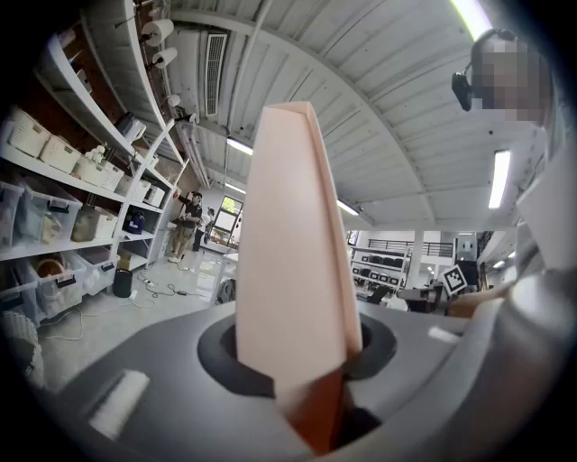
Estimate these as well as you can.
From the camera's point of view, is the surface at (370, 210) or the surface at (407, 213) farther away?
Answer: the surface at (370, 210)
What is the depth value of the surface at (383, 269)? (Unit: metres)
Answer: 3.2 meters
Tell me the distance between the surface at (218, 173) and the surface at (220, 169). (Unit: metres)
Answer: 0.4 meters
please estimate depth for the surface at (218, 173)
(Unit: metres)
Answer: 4.2 meters
